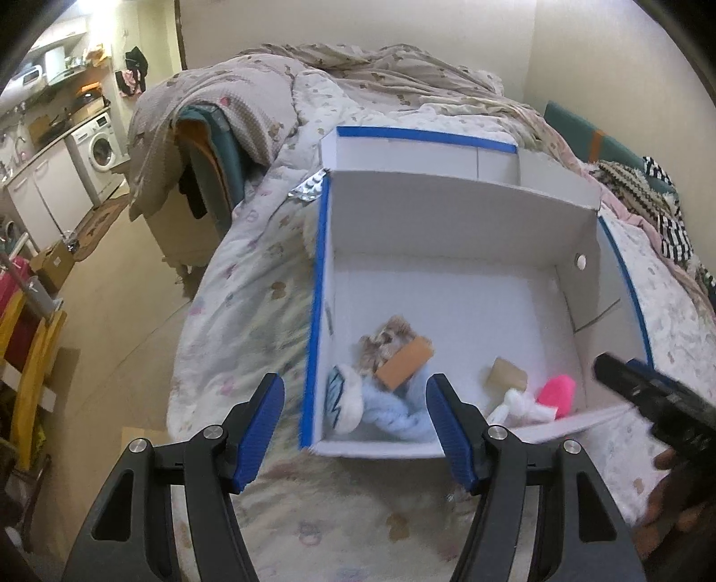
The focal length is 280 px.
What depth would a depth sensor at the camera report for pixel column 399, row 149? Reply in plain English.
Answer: Pixel column 399, row 149 lies at roughly 41.2 cm from the camera.
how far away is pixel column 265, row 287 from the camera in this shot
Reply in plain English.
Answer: Pixel column 265, row 287 has a depth from the camera of 34.1 cm.
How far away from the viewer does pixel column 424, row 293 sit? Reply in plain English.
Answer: The depth of pixel column 424, row 293 is 31.4 cm.
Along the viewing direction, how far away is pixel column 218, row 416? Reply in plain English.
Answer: The distance from the camera to pixel column 218, row 416 is 23.8 cm.
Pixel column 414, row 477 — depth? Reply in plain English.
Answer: From the look of it, pixel column 414, row 477 is 21.6 cm from the camera.
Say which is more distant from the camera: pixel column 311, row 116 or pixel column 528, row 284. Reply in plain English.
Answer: In this photo, of pixel column 311, row 116 and pixel column 528, row 284, the more distant one is pixel column 311, row 116.
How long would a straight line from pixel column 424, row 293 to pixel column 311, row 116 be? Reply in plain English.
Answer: Pixel column 311, row 116 lies at a distance from pixel column 424, row 293 of about 61.5 cm.
